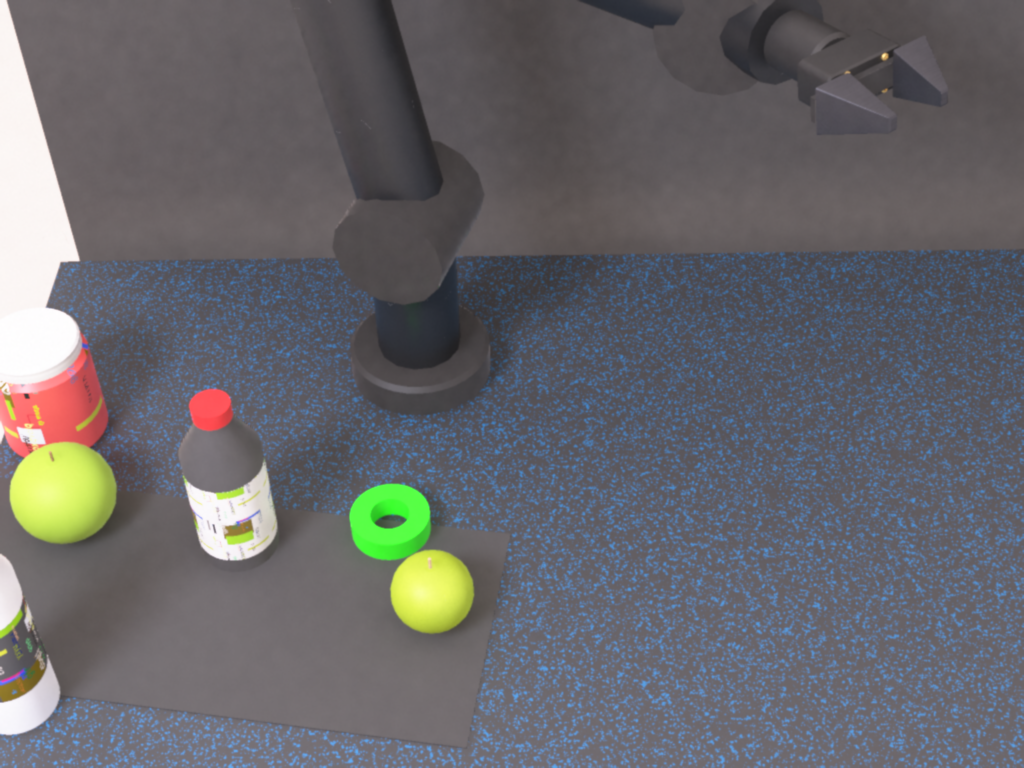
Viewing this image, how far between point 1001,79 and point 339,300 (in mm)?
661

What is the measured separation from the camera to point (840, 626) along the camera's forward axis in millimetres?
1166

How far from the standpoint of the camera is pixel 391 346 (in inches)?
51.86

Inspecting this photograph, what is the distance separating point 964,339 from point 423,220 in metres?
0.530

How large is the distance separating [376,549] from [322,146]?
0.468 metres

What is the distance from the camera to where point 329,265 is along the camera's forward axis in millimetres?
1483

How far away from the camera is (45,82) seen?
1440mm

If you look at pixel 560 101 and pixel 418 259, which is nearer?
pixel 418 259

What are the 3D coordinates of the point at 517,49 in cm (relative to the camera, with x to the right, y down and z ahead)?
(0.5, -31.2, 141.5)

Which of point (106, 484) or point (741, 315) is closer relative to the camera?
point (106, 484)

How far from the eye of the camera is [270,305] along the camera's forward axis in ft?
4.731

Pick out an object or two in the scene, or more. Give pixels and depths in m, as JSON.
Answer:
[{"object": "jar", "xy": [47, 382], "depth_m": 1.240}]

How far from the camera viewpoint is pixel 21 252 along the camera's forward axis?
8.968ft

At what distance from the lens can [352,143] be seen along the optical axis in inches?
46.13

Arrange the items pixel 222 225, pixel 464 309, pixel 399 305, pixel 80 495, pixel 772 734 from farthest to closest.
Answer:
pixel 222 225 > pixel 464 309 > pixel 399 305 > pixel 80 495 > pixel 772 734

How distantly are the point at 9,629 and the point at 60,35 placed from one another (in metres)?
0.616

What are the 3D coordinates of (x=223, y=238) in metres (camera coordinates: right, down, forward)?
(-0.299, -0.151, 1.573)

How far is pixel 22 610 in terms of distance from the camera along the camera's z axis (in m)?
1.050
